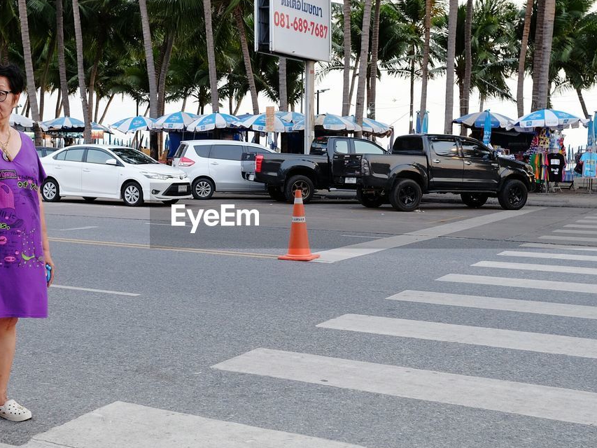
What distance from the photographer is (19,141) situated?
4524 millimetres

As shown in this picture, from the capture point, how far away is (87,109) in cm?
4189

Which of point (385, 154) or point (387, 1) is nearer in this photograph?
point (385, 154)

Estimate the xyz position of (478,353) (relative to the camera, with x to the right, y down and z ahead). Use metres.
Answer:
(1.32, 0.95, 6.15)

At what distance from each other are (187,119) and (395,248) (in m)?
22.4

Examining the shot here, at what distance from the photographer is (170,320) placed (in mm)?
7163

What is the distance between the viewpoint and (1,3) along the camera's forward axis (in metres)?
46.3

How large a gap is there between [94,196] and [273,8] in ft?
29.8

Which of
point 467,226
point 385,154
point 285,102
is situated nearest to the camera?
point 467,226

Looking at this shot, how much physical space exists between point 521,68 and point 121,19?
21979 millimetres

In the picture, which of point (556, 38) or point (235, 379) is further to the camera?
point (556, 38)

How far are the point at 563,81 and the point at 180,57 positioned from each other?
1032 inches

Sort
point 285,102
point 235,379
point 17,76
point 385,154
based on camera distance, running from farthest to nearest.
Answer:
point 285,102, point 385,154, point 235,379, point 17,76

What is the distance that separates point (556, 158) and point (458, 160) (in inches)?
399

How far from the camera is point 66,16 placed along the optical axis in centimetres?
4728

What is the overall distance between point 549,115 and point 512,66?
31.3 meters

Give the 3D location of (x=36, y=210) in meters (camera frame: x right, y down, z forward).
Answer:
(-1.42, -0.07, 4.48)

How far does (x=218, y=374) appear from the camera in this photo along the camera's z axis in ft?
18.1

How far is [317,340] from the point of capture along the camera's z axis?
649 centimetres

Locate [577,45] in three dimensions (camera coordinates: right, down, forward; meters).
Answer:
(17.13, -10.96, 51.44)

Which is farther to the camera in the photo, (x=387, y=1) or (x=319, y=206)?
(x=387, y=1)

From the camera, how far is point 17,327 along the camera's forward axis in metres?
6.89

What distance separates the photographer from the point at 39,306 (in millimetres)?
4458
